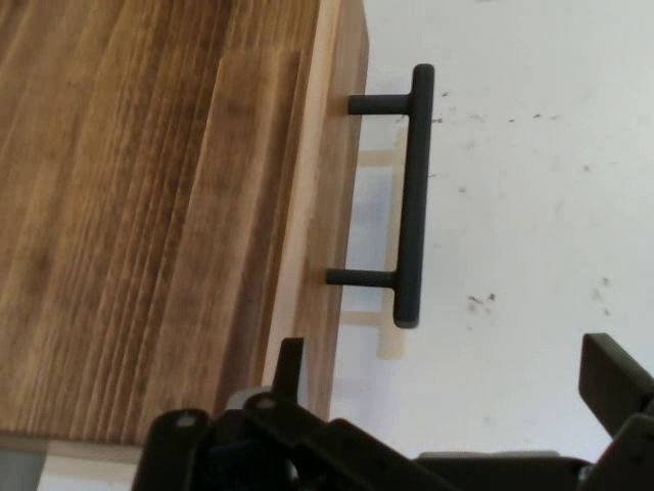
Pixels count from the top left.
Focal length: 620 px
Query: Compared with the surface at [355, 79], is the surface at [14, 377] closer to the camera? (yes/no)
Result: yes
Query: What distance is the surface at [120, 198] from the camera at? Roughly is fine.
Result: roughly 33 centimeters
Query: Where along the depth axis is the surface at [193, 227], counting from the camera? Roughly is fine.
Result: roughly 31 centimeters
